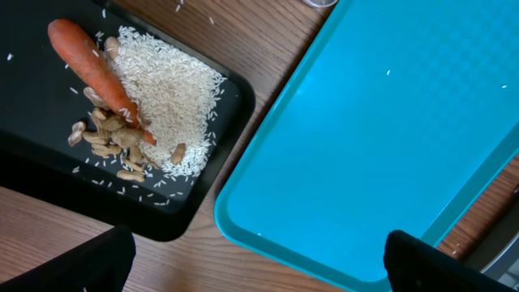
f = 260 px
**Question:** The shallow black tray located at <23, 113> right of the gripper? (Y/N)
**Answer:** N

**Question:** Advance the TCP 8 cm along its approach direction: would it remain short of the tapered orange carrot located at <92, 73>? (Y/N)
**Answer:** Y

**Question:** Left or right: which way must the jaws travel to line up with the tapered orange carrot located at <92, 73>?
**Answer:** left

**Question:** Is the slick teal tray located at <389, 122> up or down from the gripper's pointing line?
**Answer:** down

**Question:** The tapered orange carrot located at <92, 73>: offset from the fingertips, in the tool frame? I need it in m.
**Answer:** left by 0.143 m / up by 0.030 m / forward by 0.158 m

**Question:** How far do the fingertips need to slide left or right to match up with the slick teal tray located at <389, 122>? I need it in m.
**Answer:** right by 0.151 m

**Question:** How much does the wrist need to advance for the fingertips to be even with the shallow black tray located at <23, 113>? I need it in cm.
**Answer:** 16.5 cm

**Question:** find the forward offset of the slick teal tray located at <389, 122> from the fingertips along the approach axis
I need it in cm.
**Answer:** 21.7 cm

